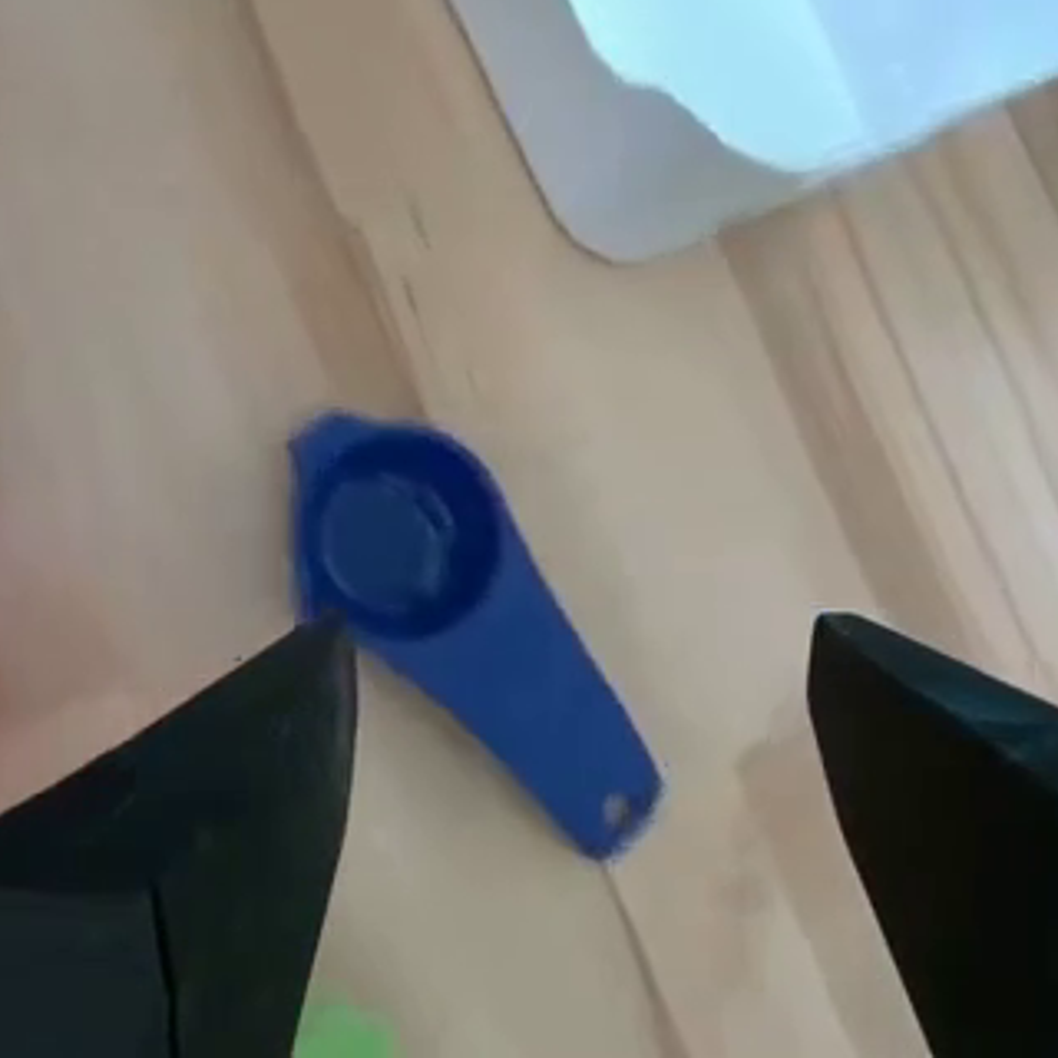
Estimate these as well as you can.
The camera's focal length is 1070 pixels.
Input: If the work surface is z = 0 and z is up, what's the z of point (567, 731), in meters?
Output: 0.017
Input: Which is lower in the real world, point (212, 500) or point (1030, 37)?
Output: point (212, 500)
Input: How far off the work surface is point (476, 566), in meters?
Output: 0.018
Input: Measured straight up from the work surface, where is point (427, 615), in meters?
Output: 0.016
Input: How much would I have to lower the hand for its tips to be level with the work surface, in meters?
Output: 0.172
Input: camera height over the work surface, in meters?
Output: 0.272
